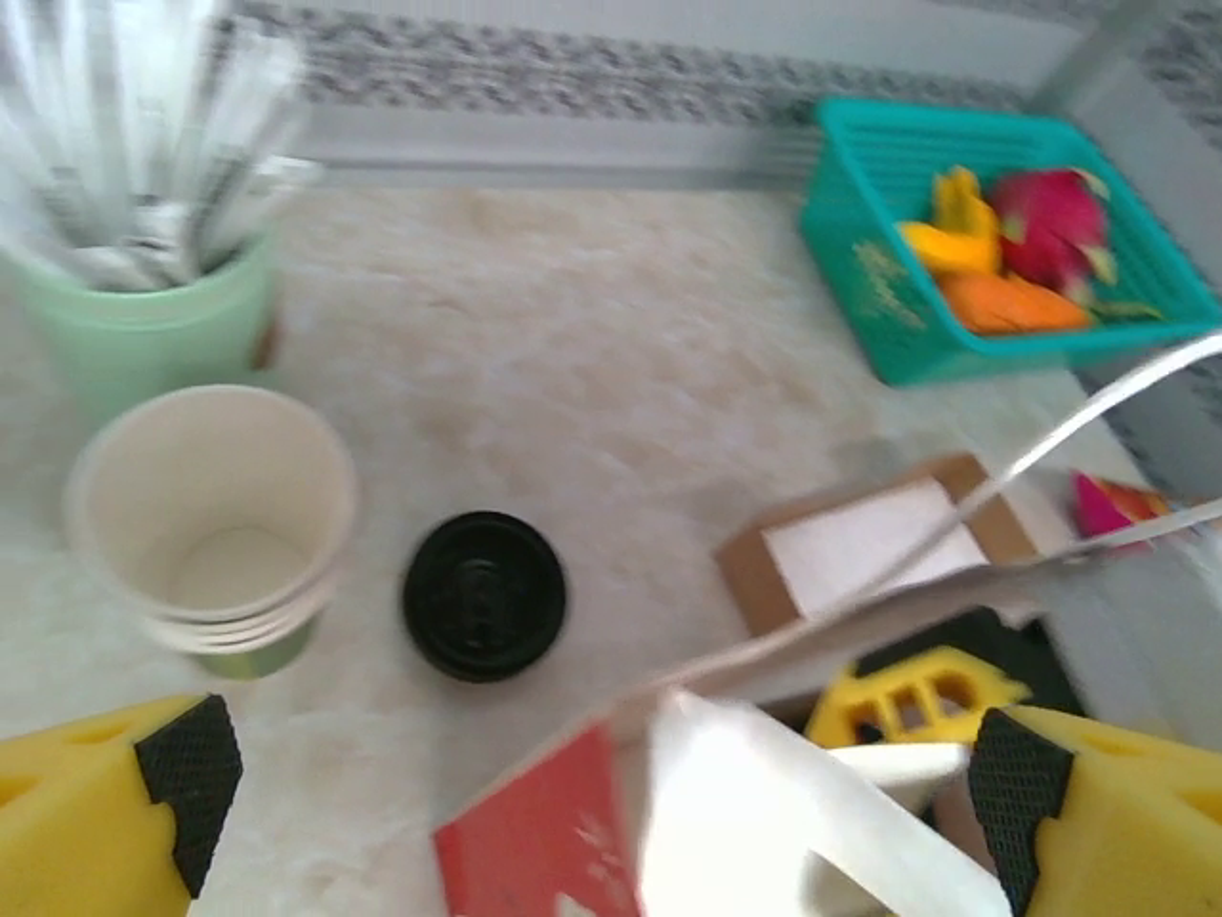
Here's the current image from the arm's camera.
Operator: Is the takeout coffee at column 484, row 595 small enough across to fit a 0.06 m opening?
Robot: No
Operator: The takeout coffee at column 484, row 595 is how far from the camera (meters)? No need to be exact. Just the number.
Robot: 0.41
